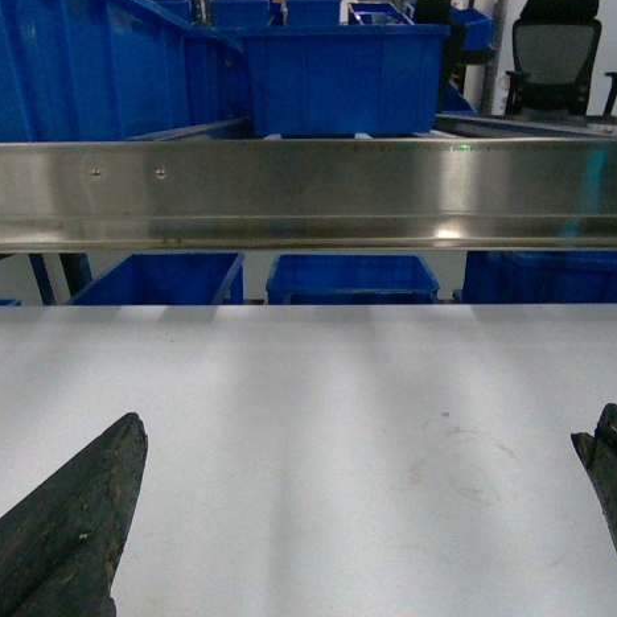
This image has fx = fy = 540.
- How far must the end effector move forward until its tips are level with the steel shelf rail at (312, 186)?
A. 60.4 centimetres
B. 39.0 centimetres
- B
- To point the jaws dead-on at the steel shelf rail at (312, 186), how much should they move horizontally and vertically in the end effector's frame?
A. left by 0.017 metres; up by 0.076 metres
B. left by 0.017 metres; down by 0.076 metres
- B
